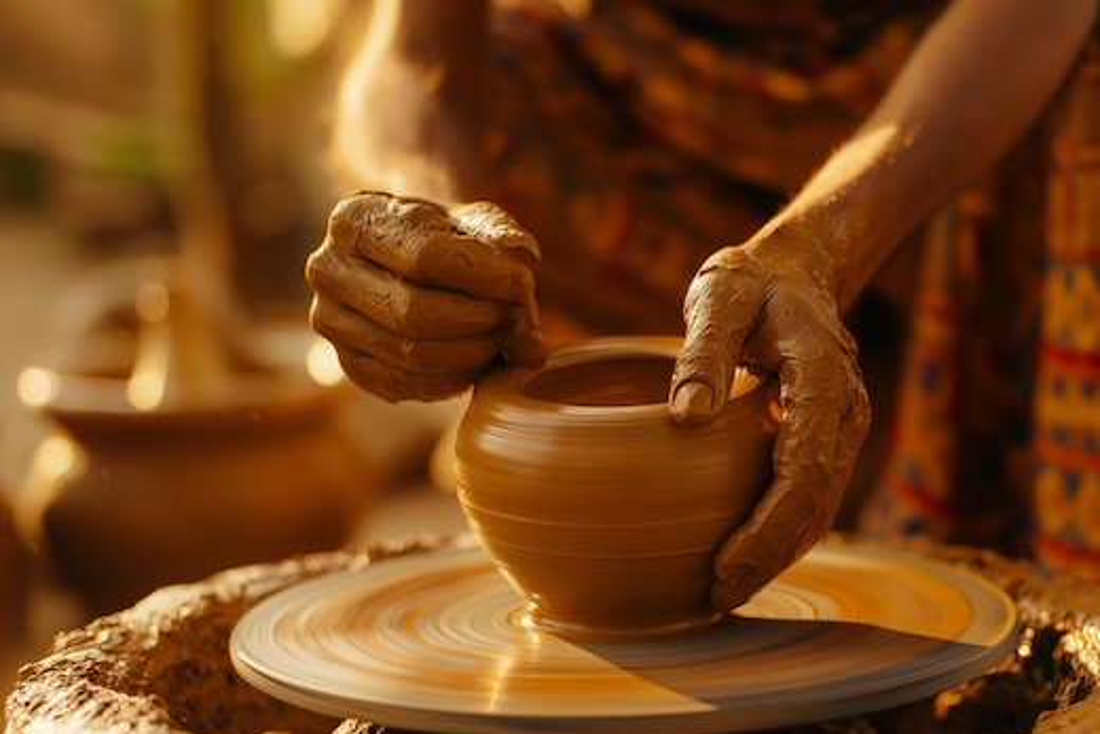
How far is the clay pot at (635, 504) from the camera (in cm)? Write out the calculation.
Edges: (454, 474), (771, 474)
Real size ≈ 11.9 cm
Size in pixels = 771 - 454 = 317 px
Focal length ≈ 3690 px
Distance from the camera = focal length * real size / size in pixels = 3690 * 11.9 / 317 = 138.5 cm
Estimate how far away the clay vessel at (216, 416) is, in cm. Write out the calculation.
Edges: (132, 261), (132, 603)
Real size ≈ 20.7 cm
Size in pixels = 603 - 261 = 342 px
Distance from the camera = focal length * real size / size in pixels = 3690 * 20.7 / 342 = 223.3 cm
